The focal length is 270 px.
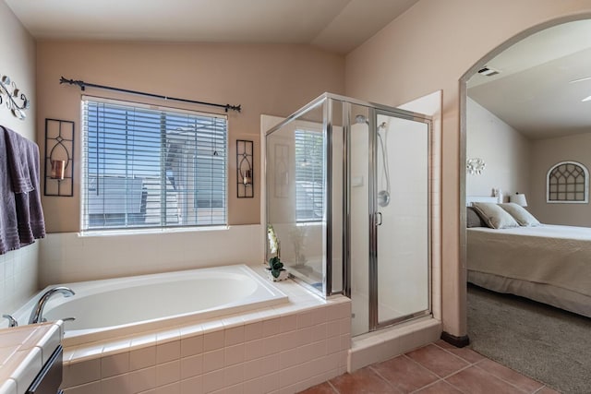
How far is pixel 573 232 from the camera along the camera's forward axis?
10.6 ft

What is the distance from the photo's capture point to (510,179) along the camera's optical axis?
545 centimetres

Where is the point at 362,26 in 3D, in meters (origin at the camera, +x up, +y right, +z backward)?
(1.66, 0.65, -2.63)

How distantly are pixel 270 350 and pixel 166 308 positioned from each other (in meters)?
1.07

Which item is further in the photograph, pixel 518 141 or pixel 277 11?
pixel 518 141

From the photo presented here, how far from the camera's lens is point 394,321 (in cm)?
210

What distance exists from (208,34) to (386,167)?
1910 millimetres

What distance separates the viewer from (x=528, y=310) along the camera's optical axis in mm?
2773

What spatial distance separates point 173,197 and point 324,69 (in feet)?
7.05

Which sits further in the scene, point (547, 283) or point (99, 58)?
point (547, 283)

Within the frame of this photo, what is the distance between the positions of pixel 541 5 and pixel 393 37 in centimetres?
120

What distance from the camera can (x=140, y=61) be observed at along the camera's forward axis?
7.39ft

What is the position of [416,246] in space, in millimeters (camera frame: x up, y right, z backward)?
(-426, 1031, -2314)

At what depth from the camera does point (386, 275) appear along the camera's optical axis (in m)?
2.26

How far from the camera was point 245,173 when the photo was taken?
8.75ft

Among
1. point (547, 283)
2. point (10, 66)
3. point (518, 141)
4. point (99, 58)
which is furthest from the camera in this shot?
point (518, 141)

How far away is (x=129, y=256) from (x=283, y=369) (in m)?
1.53

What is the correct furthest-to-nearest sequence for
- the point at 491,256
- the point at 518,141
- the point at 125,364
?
the point at 518,141, the point at 491,256, the point at 125,364

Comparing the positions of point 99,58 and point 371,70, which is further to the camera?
point 371,70

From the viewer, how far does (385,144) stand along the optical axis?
88.8 inches

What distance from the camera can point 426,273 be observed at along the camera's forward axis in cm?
227

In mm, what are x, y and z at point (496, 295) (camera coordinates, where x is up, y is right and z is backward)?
(-1176, 2390, -3221)

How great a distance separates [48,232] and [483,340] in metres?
3.45
